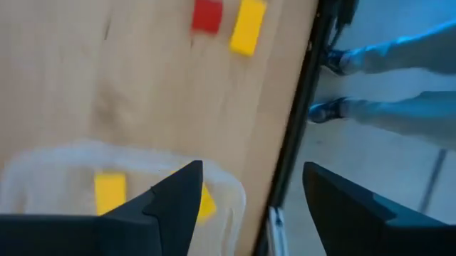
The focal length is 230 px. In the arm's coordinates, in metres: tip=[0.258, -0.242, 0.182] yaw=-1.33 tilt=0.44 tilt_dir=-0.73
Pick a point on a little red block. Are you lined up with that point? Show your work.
Little red block: at (208, 14)
Spot straight below the gripper: (183, 130)
Gap right in the picture ≈ 0.031 m
Gap up in the picture ≈ 0.140 m
Picture right, in the arm's axes = (cos(yaw), sin(yaw)) = (cos(-1.33), sin(-1.33)) = (0.238, -0.971)
Picture up, in the arm's axes = (-sin(yaw), cos(yaw)) = (0.971, 0.238)
Move = gap right * picture right + gap up * picture up = 0.031 * (0.238, -0.971) + 0.140 * (0.971, 0.238) = (0.143, 0.003) m
New position = tip + move = (0.258, -0.242) + (0.143, 0.003) = (0.401, -0.239) m
Distance to move = sqrt(0.143^2 + 0.003^2) = 0.143 m
Lined up (within 0.02 m)? 0.143 >= 0.02, so no
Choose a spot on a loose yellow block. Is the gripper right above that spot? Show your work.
Loose yellow block: at (247, 28)
Spot straight below the gripper: (183, 130)
Gap right in the picture ≈ 0.082 m
Gap up in the picture ≈ 0.128 m
Picture right, in the arm's axes = (cos(yaw), sin(yaw)) = (cos(-1.33), sin(-1.33)) = (0.238, -0.971)
Picture up, in the arm's axes = (-sin(yaw), cos(yaw)) = (0.971, 0.238)
Move = gap right * picture right + gap up * picture up = 0.082 * (0.238, -0.971) + 0.128 * (0.971, 0.238) = (0.144, -0.049) m
New position = tip + move = (0.258, -0.242) + (0.144, -0.049) = (0.402, -0.291) m
Distance to move = sqrt(0.144^2 + (-0.049)^2) = 0.152 m
Lined up (within 0.02 m)? 0.152 >= 0.02, so no
